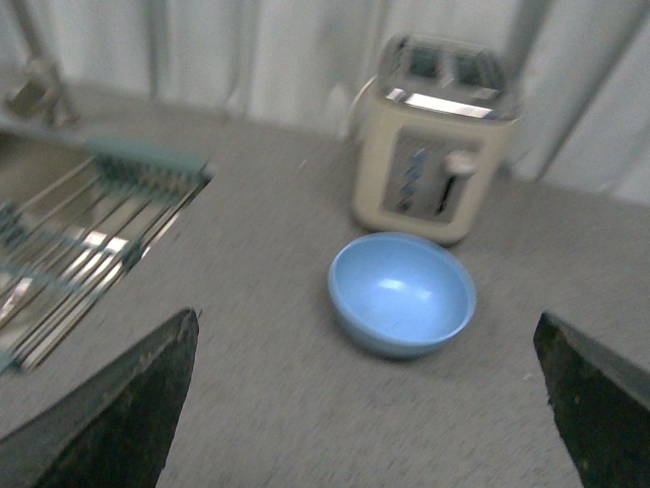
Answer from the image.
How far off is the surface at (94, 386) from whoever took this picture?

7.1 cm.

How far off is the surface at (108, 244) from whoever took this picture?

53.2 cm.

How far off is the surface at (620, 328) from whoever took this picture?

43.9 cm.

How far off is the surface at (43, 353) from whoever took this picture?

36.3 cm.

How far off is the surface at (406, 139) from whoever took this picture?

41.4 cm.

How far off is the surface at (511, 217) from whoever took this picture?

58.2 cm.

